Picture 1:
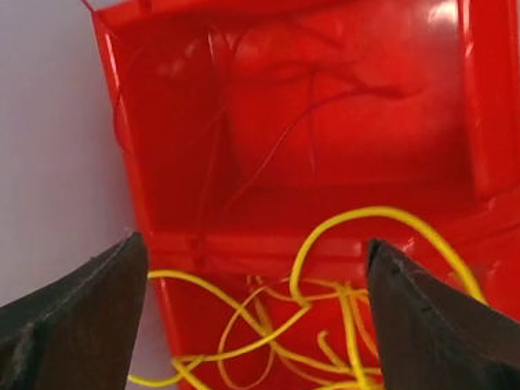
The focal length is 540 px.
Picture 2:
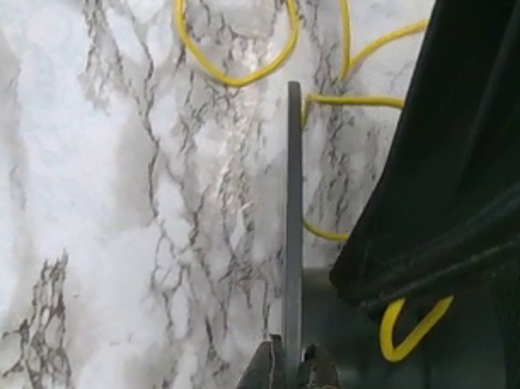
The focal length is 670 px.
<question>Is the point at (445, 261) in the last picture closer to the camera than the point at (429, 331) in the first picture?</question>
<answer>No</answer>
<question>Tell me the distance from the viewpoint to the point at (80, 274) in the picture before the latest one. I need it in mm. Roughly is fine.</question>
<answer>115</answer>
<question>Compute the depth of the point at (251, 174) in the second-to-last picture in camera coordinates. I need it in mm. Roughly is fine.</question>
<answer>326</answer>
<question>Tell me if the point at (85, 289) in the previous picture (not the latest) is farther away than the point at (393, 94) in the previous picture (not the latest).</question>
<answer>No</answer>
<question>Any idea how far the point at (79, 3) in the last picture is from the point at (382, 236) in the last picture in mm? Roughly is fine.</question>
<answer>254</answer>
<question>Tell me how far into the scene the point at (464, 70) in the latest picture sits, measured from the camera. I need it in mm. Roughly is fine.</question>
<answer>147</answer>
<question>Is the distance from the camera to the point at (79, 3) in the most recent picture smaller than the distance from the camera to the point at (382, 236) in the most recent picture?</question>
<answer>No</answer>
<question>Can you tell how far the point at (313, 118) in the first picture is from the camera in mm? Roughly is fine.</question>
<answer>295</answer>
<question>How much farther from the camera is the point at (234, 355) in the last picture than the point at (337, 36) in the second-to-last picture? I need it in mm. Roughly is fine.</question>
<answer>46</answer>
